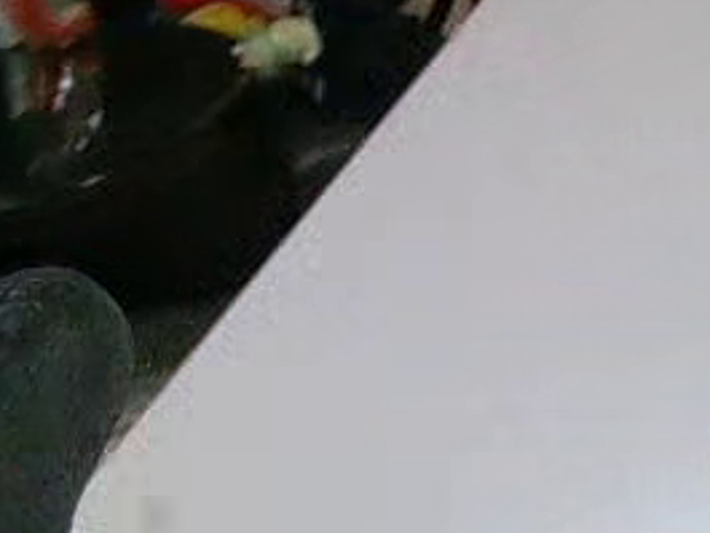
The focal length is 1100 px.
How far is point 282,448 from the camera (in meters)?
0.352

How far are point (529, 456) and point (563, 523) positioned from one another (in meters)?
0.030

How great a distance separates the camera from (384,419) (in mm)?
360

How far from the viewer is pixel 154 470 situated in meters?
0.350

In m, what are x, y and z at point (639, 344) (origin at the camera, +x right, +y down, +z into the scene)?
(0.098, 0.027, 0.379)

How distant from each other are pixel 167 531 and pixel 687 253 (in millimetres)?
224

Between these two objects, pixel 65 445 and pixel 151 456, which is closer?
pixel 65 445

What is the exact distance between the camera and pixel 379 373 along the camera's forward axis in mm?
383

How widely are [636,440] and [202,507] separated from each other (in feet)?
0.434

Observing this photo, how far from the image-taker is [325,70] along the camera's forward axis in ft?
4.503

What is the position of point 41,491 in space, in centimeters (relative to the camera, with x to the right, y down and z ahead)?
(-2.3, 1.6, 8.1)

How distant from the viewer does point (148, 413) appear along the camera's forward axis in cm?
37.5

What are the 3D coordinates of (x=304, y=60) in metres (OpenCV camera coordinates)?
(-0.061, -0.250, 1.339)

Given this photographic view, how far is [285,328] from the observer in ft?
1.355

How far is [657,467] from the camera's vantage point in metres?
0.326

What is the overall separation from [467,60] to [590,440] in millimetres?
348

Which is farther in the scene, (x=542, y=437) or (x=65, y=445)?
(x=542, y=437)

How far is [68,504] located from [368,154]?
0.454 metres

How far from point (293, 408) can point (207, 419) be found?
0.028 meters

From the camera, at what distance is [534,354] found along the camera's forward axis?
0.381 m
